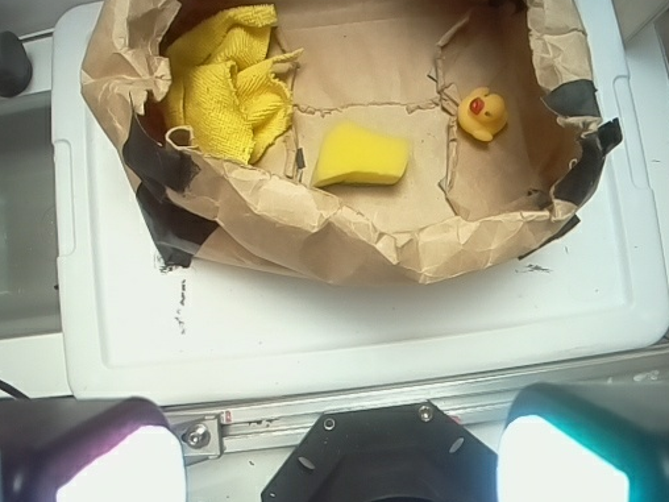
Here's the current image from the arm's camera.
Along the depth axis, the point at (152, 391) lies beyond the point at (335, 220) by eleven centimetres.
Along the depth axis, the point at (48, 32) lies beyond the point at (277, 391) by eight centimetres.
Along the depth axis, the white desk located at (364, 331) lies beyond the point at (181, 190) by ten centimetres.
